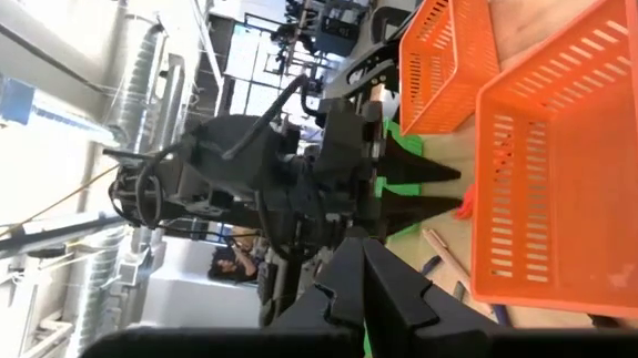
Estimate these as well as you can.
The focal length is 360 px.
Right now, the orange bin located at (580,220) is 7 inches from the gripper tips.
